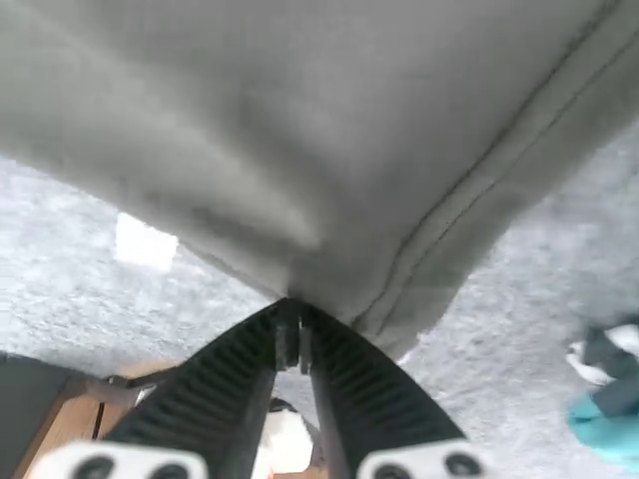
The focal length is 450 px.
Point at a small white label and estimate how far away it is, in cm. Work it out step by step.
Location: (146, 241)
Opposite edges: (116, 235), (175, 255)
Apparent size = √((175 - 116)² + (255 - 235)²) = 62 px
True size ≈ 2.1 cm
Distance from the camera = focal length × true size / apparent size = 450 × 2.1 / 62 = 15.2 cm
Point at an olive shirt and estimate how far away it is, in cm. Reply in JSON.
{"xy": [299, 150], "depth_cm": 11.6}
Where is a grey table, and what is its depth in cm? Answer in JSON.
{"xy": [559, 298], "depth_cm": 14.4}
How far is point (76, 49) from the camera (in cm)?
10.5
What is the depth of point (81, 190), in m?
0.140
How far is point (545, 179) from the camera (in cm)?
11.0
